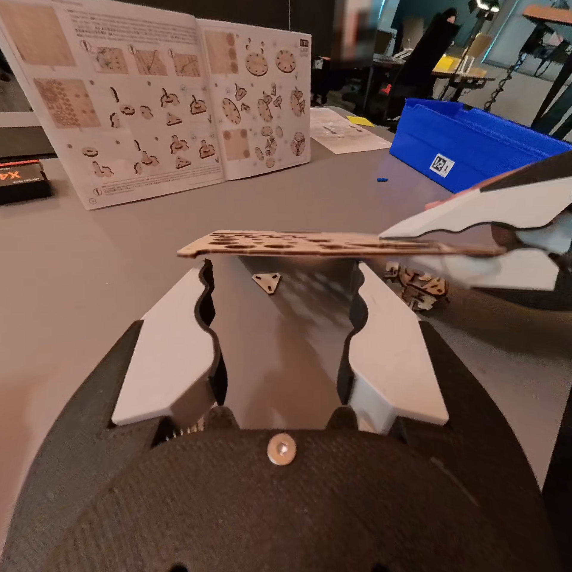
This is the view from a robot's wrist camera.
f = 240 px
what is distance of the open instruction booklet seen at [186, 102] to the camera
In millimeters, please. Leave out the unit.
289
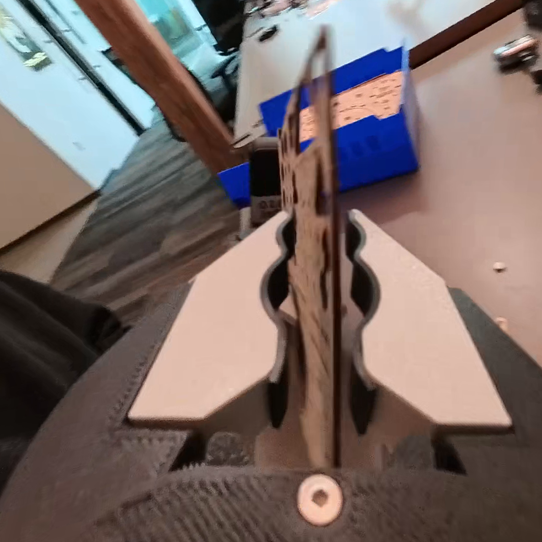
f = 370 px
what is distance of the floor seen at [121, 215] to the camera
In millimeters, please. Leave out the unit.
3376
